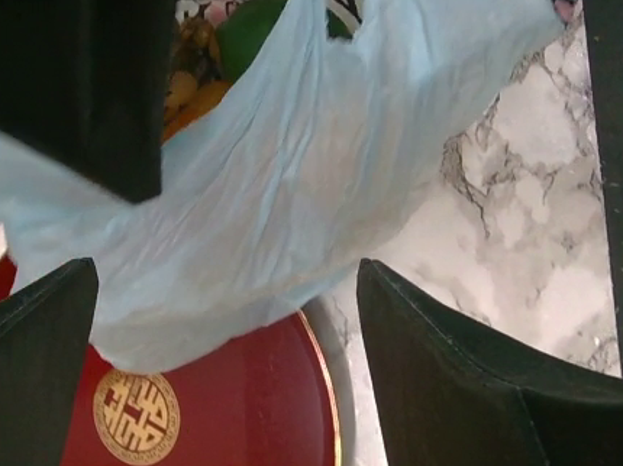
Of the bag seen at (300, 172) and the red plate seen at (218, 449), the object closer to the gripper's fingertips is the bag.
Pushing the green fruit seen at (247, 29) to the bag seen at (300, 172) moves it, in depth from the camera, closer
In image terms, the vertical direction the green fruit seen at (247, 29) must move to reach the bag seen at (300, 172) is down.
